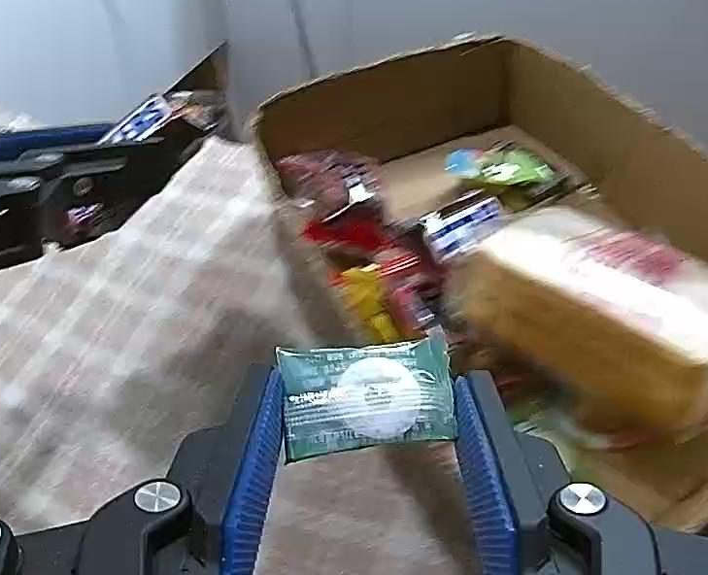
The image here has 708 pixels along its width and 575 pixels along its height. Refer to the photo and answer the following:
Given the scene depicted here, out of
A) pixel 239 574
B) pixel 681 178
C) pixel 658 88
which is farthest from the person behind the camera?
pixel 658 88

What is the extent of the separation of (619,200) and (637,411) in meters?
0.14

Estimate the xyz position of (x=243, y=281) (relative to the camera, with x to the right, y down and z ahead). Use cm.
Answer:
(-5.4, -0.3, 28.9)

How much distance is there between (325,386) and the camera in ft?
0.40

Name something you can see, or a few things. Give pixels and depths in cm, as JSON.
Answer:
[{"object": "flat dark-green sachet", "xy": [364, 402], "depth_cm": 12.0}]

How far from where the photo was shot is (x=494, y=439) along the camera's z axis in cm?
9.4

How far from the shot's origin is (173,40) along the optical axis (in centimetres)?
67.7

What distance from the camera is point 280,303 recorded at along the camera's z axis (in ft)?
0.91

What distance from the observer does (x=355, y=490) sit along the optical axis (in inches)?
8.36

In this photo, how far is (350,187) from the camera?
261mm

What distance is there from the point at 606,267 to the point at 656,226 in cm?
9.6

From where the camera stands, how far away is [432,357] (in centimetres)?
12.7

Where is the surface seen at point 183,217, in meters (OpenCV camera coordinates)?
(-0.096, -0.039, 0.326)

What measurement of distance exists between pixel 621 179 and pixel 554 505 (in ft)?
0.80

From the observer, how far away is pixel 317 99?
0.29m

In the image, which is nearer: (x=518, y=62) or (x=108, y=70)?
(x=518, y=62)

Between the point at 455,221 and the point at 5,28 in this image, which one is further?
the point at 5,28
